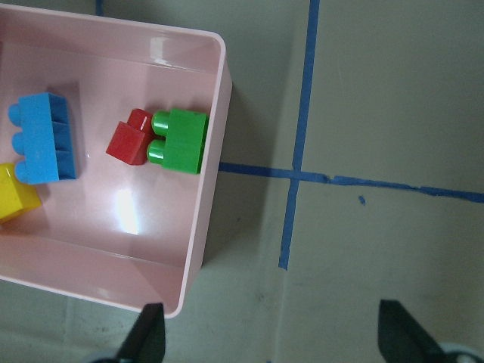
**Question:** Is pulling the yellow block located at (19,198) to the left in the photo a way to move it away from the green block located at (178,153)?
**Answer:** yes

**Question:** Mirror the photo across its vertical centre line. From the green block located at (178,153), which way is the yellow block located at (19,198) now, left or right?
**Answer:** right

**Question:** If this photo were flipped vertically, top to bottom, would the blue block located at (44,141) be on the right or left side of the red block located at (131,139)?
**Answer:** left

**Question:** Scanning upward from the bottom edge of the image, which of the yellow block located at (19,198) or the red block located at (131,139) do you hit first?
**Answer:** the yellow block

